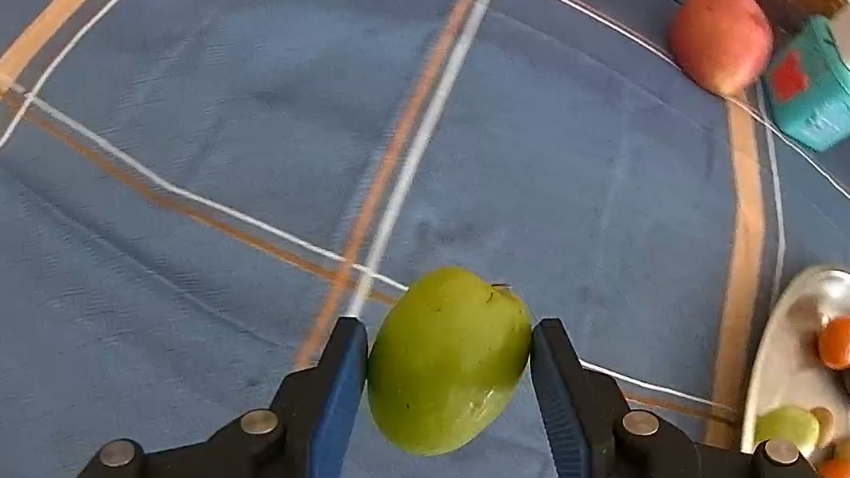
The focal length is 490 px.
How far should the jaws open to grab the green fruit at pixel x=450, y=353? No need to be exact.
It measures about 3 centimeters.
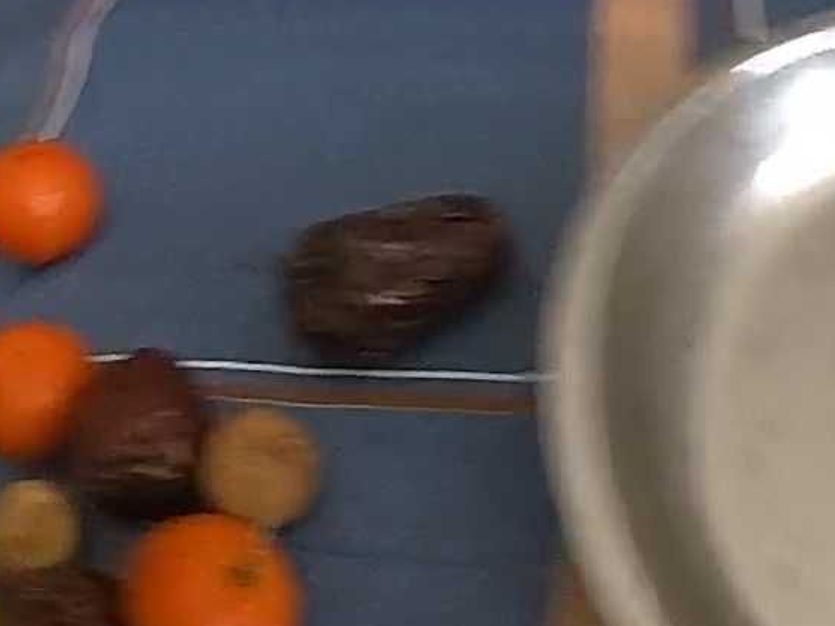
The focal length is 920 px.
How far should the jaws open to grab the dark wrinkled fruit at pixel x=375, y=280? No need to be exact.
It measures about 3 centimeters.
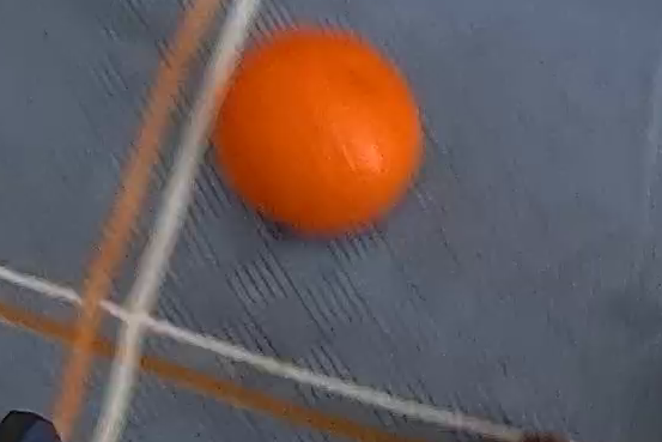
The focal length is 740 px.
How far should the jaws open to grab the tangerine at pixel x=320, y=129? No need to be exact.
It measures about 4 centimeters.
